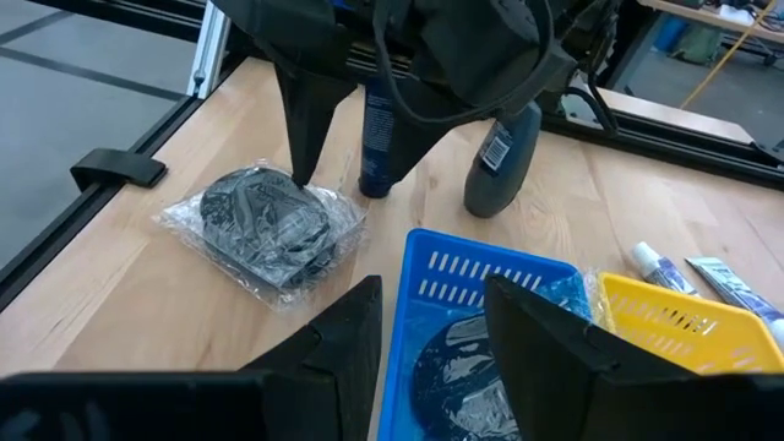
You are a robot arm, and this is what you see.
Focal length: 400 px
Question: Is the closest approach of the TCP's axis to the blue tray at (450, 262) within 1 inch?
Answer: No.

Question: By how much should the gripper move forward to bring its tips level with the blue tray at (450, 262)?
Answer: 5.3 inches.

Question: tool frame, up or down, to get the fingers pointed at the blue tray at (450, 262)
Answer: Down.

